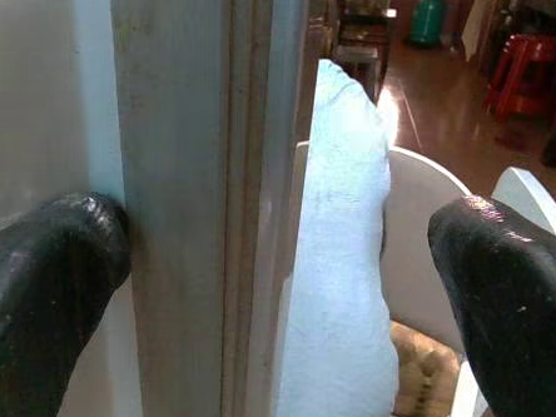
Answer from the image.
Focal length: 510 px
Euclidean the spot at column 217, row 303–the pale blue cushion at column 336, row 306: 404 millimetres
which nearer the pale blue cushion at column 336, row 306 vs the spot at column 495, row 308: the spot at column 495, row 308
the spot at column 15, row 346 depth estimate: 60 millimetres
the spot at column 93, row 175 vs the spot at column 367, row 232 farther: the spot at column 367, row 232
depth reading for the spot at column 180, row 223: 95 millimetres
